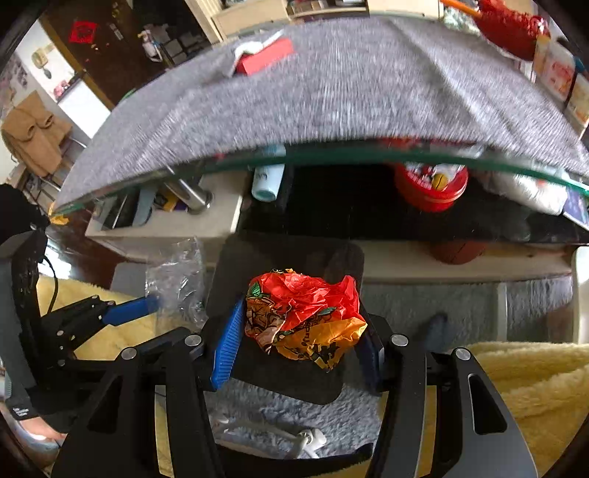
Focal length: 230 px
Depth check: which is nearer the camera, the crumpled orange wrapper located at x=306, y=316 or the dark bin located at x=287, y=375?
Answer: The crumpled orange wrapper is closer.
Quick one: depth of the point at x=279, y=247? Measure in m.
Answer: 0.287 m from the camera.
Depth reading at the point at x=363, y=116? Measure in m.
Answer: Roughly 0.131 m from the viewpoint.
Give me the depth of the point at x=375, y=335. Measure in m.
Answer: Roughly 0.078 m from the viewpoint.
